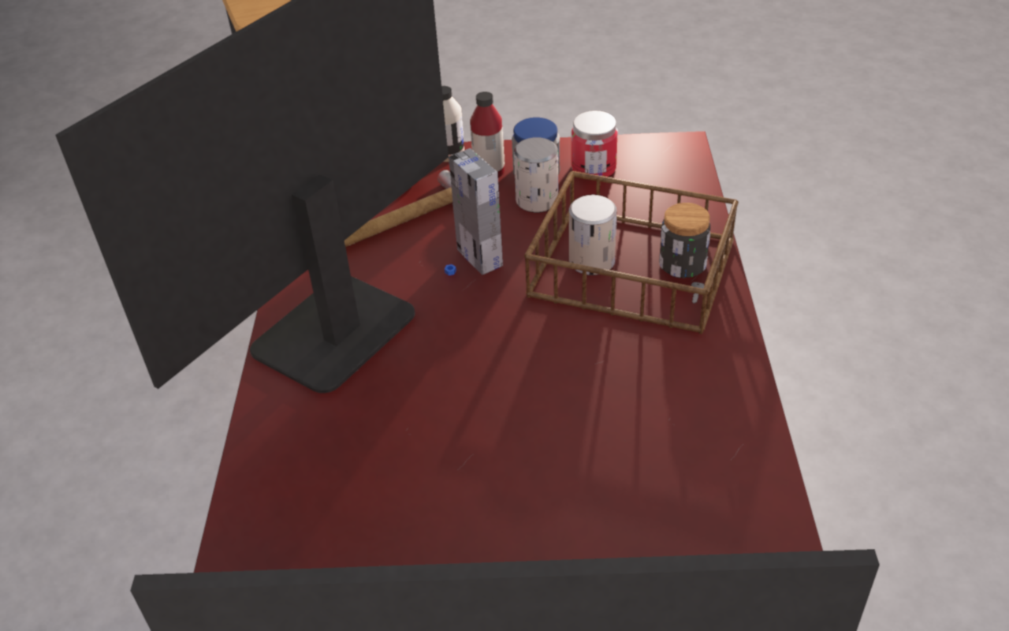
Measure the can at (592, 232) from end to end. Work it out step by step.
Real span ≈ 11.0 cm
Opposite edges: (592, 196), (592, 266)
Span in the image = 266 − 196 = 70 px
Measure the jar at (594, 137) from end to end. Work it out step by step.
Real span ≈ 11.1 cm
Opposite edges: (594, 111), (594, 174)
Span in the image = 174 − 111 = 63 px
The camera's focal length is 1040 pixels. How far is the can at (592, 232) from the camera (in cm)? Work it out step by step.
Distance = focal length × real span / span in the image = 1040 × 11.0 / 70 = 163.4 cm
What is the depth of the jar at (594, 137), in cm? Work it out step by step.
Distance = focal length × real span / span in the image = 1040 × 11.1 / 63 = 183.2 cm
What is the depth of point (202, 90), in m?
1.202
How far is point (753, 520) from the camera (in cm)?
131.2
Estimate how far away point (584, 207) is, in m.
1.627
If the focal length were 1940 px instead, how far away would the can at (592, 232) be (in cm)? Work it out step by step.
Distance = focal length × real span / span in the image = 1940 × 11.0 / 70 = 304.9 cm
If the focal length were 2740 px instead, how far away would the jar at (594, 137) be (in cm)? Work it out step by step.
Distance = focal length × real span / span in the image = 2740 × 11.1 / 63 = 482.8 cm
